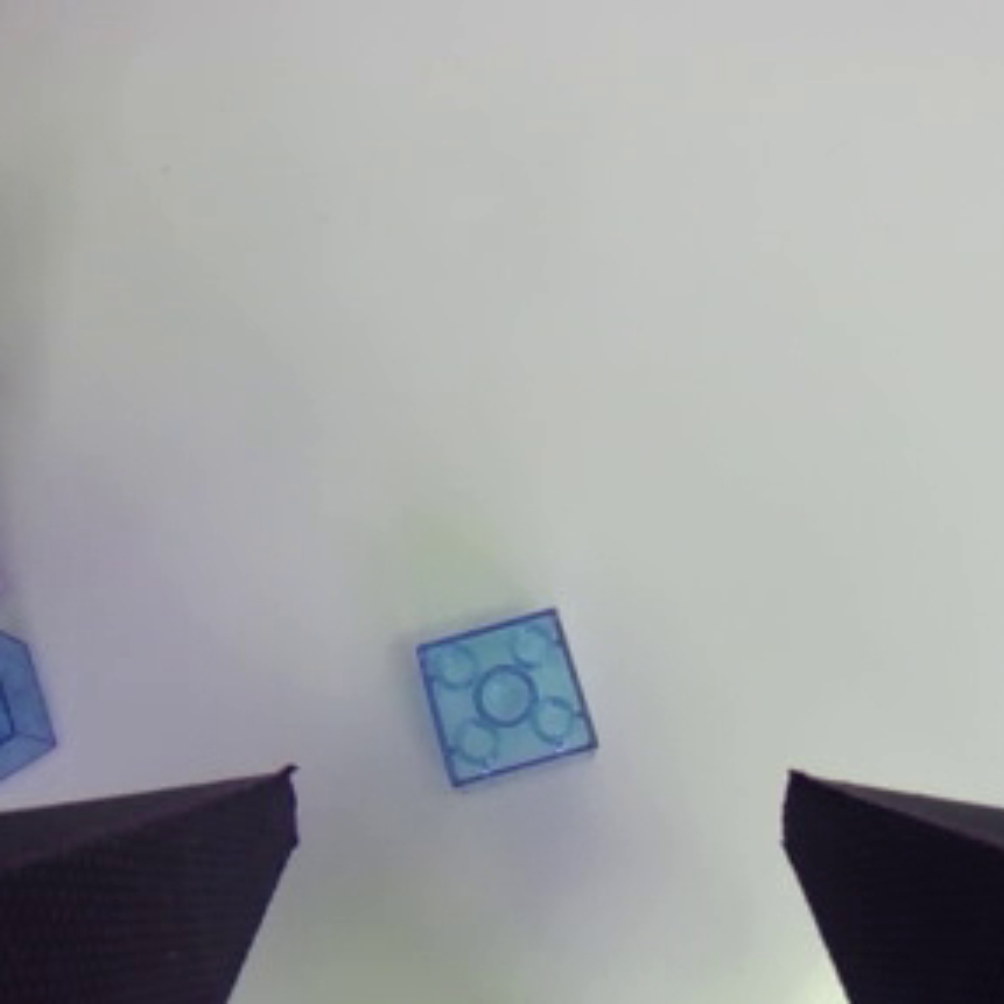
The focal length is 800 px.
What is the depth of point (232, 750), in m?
0.176
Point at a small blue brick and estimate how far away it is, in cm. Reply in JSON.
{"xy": [515, 722], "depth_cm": 16.1}
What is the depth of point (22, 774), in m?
0.173
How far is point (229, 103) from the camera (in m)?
0.250
